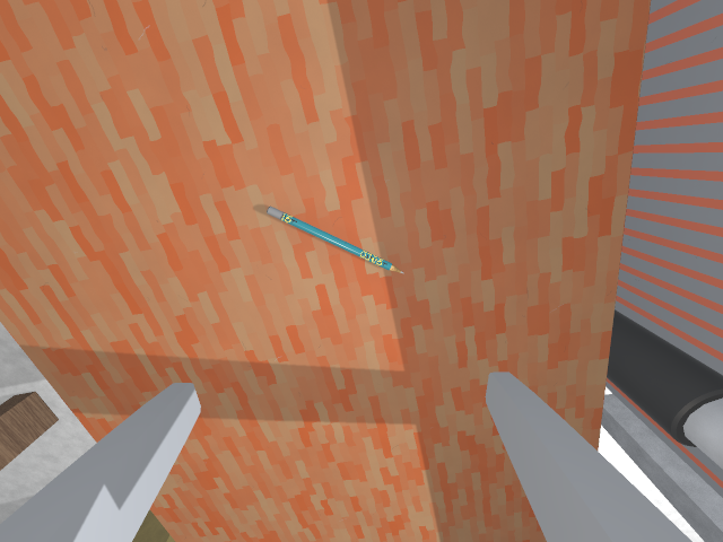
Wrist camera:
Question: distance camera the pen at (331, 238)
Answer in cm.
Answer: The distance from the camera to the pen at (331, 238) is 25.9 centimetres.

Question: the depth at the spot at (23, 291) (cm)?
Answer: The camera sees the spot at (23, 291) at a depth of 28.9 centimetres.

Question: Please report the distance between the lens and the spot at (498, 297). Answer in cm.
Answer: The distance between the lens and the spot at (498, 297) is 28.9 centimetres.

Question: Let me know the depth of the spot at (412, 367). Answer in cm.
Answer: From the viewpoint of this photo, the spot at (412, 367) is 32.2 centimetres away.

